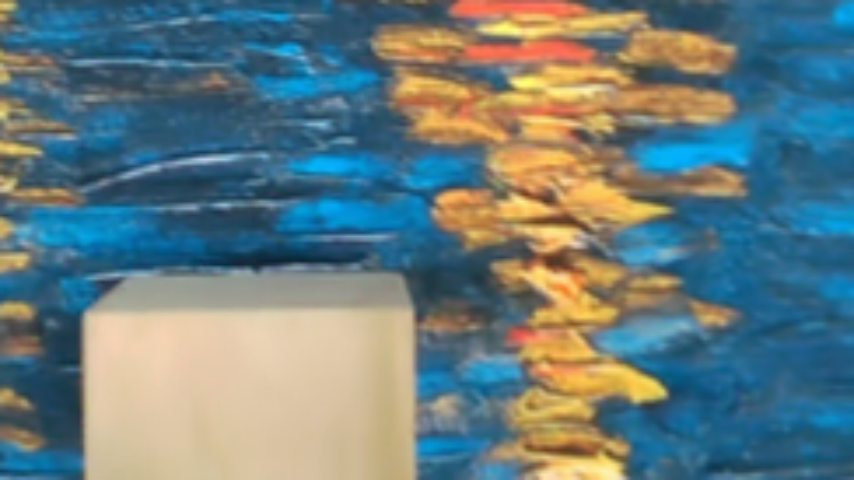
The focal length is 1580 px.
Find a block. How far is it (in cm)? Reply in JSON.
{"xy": [246, 369], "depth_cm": 27.8}
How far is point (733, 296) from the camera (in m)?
0.33
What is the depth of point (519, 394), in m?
0.34
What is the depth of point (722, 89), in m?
0.33
